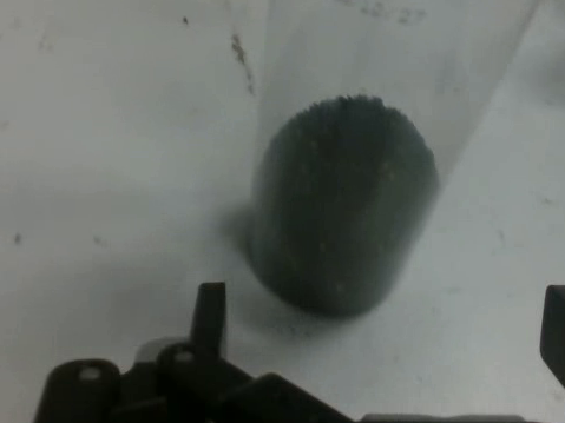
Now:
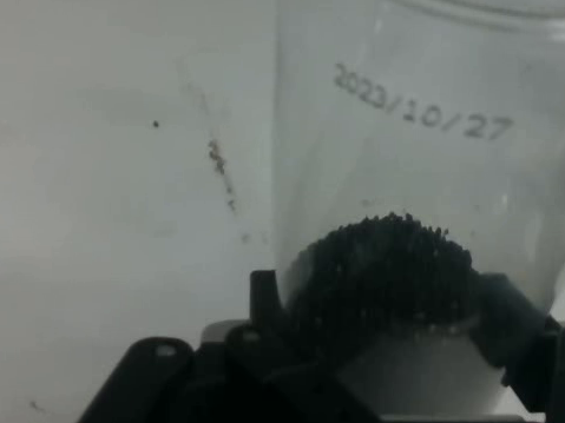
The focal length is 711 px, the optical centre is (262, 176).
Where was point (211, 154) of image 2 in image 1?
[234, 47]
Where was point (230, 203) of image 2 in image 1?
[249, 87]
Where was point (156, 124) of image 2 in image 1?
[185, 20]
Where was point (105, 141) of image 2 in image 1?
[142, 36]
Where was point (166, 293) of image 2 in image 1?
[196, 160]
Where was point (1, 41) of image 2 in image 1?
out of view
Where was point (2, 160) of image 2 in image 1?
[58, 52]
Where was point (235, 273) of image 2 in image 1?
[252, 145]
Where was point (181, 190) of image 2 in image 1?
[207, 77]
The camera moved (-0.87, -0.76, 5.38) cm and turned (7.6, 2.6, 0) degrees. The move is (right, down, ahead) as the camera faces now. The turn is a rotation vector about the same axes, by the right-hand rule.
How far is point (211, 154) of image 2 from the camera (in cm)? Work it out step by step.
Match in image 1: (234, 47)
Lens distortion: small
Corrected for the turn = (234, 47) rotated by (-7.6, -2.6, 0) degrees = (202, 142)
Parallax in y = 142 - 154 = -12 px
Pixels from centre = 142 - 176 = -34 px
Depth = (focal length × move down - pixels from centre × move ahead) / parallax = (711 × (-0.76) - (-34) × 5.38) / (-12) = (-540.36 - (-182.92)) / (-12) = -357.44 / (-12) = 29.8 cm
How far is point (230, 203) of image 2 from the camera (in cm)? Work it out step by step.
Match in image 1: (249, 87)
Lens distortion: small
Corrected for the turn = (249, 87) rotated by (-7.6, -2.6, 0) degrees = (217, 182)
Parallax in y = 182 - 203 = -21 px
Pixels from centre = 182 - 176 = 6 px
Depth = (focal length × move down - pixels from centre × move ahead) / parallax = (711 × (-0.76) - 6 × 5.38) / (-21) = (-540.36 - 32.28) / (-21) = -572.64 / (-21) = 27.3 cm
